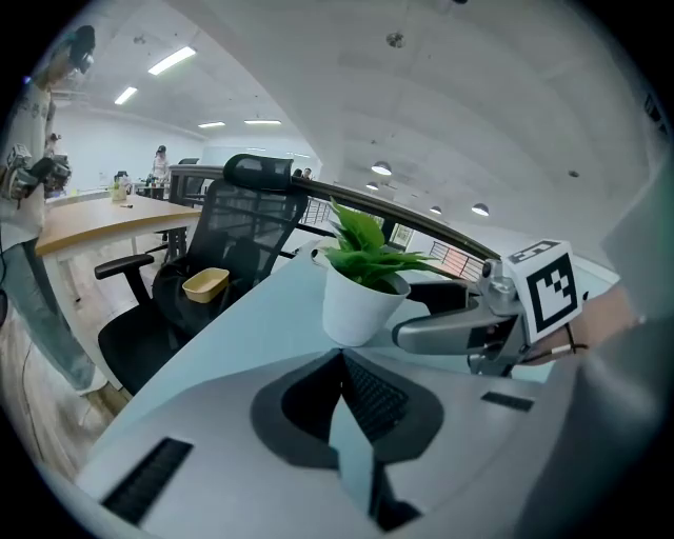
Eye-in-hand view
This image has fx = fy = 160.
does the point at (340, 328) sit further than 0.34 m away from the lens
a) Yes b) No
b
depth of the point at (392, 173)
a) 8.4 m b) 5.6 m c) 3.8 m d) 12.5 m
b
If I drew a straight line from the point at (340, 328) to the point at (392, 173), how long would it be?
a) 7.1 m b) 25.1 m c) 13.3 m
a
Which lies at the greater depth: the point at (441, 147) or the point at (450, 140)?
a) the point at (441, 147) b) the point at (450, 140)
a
